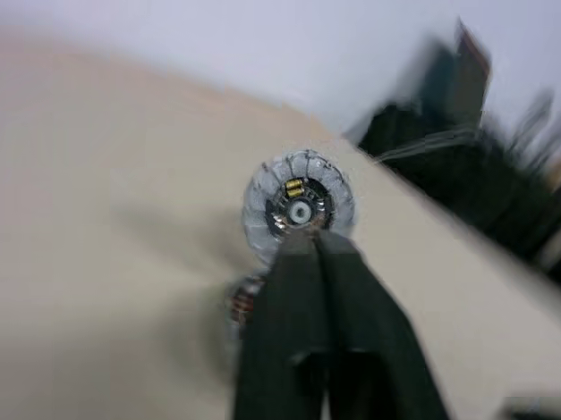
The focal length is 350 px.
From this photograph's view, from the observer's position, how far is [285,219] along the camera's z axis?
0.817 feet

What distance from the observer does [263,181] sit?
24.3cm

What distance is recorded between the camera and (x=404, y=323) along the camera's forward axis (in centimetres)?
6.5

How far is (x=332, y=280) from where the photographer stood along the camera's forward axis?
0.227ft

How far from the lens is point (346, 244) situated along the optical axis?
0.081 meters

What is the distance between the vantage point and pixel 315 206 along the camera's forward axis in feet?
0.828

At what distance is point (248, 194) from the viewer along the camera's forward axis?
0.247m
